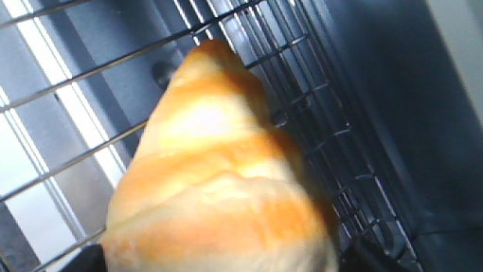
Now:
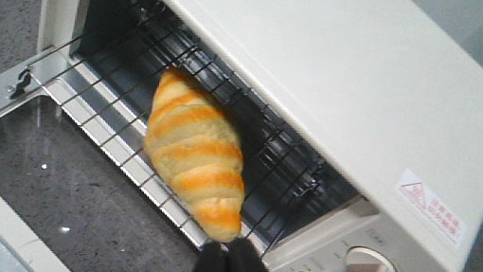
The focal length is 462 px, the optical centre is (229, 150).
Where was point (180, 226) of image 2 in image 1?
out of view
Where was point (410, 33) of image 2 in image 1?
out of view
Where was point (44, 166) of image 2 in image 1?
out of view
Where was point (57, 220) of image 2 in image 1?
out of view
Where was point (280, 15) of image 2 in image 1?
out of view
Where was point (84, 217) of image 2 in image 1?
out of view
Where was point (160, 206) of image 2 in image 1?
out of view
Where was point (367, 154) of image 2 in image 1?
out of view
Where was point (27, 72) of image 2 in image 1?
out of view
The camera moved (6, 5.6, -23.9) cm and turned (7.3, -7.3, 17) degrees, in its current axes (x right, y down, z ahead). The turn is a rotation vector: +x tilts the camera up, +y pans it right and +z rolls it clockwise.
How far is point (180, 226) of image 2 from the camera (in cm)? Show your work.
Same point in image 1: out of view, so can't triangulate
Depth ≈ 36.6 cm
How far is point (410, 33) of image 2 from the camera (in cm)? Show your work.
Same point in image 1: out of view, so can't triangulate
Depth ≈ 39.3 cm
